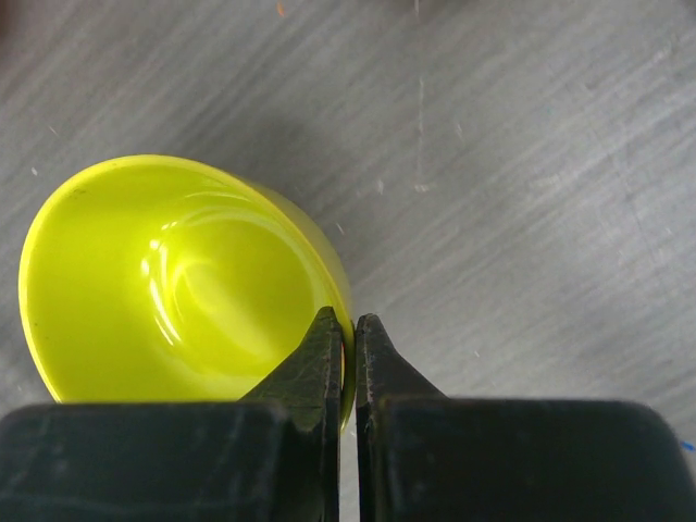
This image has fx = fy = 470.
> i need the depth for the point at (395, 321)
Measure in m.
It's roughly 0.212 m from the lens.
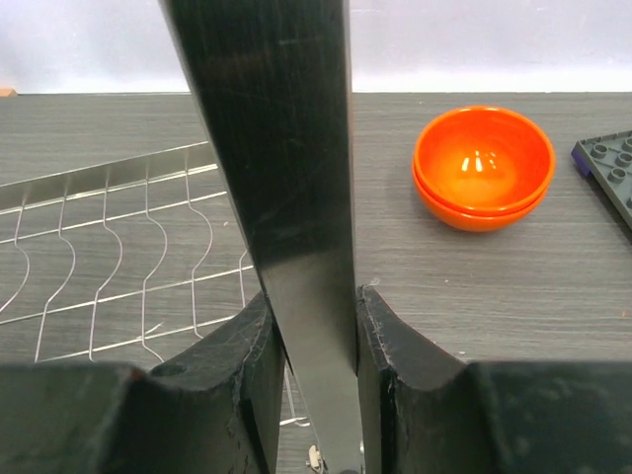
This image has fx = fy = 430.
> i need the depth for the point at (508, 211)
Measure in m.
It's roughly 0.325 m from the lens.
